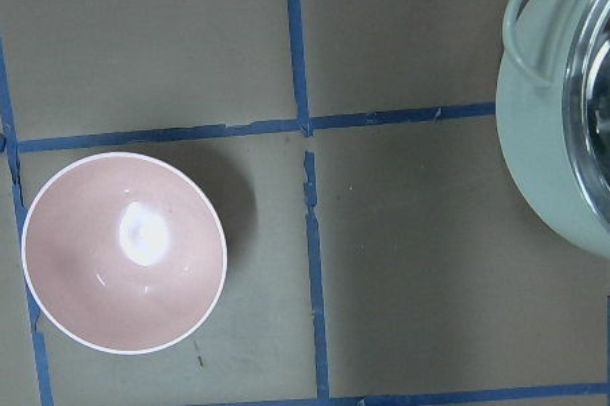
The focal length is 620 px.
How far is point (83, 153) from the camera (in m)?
0.506
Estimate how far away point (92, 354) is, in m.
0.536
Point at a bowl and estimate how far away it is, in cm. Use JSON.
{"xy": [125, 254], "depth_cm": 51.2}
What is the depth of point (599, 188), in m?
0.366
